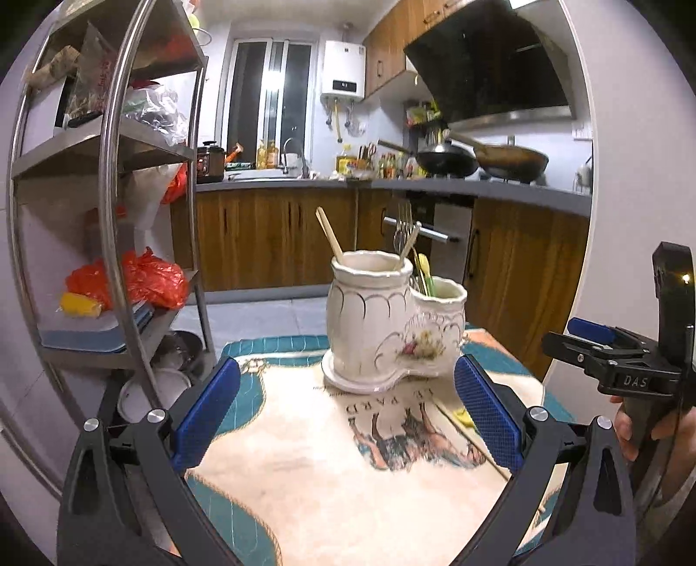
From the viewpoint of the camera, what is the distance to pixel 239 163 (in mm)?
1935

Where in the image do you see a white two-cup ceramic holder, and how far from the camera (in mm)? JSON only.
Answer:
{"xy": [389, 324], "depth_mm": 257}

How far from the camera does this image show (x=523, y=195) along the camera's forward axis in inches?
19.55

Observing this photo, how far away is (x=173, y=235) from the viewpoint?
1418 millimetres

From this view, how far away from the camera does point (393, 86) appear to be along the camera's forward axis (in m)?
1.482

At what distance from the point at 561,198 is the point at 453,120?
1.262m

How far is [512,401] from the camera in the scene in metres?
0.072

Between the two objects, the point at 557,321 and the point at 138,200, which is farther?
the point at 138,200

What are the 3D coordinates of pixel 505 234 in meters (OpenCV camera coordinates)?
(0.420, -0.131, 0.602)

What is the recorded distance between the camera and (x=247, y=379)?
303 mm

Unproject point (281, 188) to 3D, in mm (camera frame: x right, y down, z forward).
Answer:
(-384, -589, 1528)

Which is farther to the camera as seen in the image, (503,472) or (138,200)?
(138,200)

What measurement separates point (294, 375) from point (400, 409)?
0.451ft

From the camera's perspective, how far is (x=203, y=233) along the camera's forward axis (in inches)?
58.10

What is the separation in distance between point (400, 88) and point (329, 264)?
1.377 metres

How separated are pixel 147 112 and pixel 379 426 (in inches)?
27.75

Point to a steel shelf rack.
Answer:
[108,217]

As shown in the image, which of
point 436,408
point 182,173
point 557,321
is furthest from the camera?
point 182,173

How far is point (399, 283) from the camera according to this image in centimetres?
25.4

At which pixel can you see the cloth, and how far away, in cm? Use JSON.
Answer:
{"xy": [326, 470], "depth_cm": 19.7}
